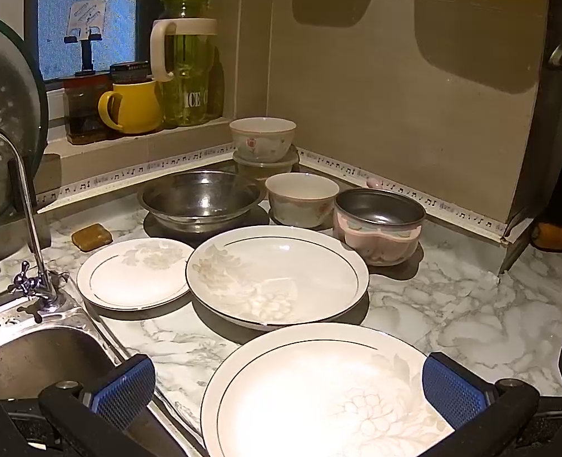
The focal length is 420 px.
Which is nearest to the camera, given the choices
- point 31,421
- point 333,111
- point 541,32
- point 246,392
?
point 31,421

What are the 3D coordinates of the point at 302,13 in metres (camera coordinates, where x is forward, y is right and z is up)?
(0.653, 0.035, 0.372)

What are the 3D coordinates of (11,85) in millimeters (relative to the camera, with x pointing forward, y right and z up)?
(432, -345, 189)

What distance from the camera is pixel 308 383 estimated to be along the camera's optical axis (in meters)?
0.337

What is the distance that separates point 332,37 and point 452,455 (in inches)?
26.36

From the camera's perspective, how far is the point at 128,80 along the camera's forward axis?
23.44 inches

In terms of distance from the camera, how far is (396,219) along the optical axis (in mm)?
581

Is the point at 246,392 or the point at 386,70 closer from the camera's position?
the point at 246,392

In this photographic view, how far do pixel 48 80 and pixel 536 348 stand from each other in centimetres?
79.1

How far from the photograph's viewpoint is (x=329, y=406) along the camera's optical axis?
12.57 inches

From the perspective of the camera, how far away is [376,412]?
31.3cm

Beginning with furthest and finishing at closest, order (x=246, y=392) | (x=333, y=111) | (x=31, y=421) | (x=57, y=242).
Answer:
(x=333, y=111)
(x=57, y=242)
(x=246, y=392)
(x=31, y=421)

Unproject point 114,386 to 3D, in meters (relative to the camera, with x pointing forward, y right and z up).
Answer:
(0.105, -0.047, -0.044)

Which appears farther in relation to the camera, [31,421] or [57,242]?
[57,242]

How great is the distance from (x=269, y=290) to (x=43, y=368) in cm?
27.2

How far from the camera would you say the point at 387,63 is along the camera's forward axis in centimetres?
57.4

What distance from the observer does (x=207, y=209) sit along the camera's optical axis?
648 mm

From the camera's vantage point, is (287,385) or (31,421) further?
(287,385)

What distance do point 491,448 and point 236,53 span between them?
729 millimetres

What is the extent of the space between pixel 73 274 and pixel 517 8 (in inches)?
25.79

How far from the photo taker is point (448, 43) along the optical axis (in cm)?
49.3

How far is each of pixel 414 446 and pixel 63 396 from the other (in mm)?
286

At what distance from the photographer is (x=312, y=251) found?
520 millimetres
